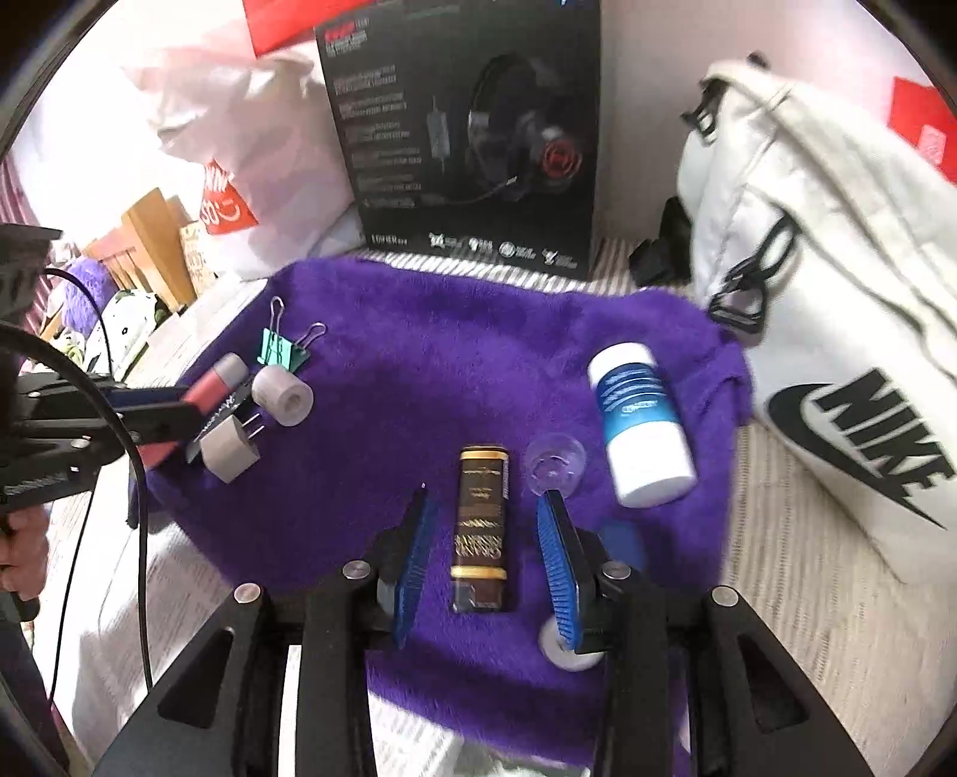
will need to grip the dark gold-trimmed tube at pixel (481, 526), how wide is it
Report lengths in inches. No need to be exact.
Approximately 1 inch.
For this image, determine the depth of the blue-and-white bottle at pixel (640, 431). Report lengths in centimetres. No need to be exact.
Approximately 15 centimetres.
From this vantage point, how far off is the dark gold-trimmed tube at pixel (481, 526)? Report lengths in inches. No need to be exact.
Approximately 6 inches.
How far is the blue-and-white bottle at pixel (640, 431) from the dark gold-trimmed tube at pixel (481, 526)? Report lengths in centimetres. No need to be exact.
Approximately 8 centimetres.
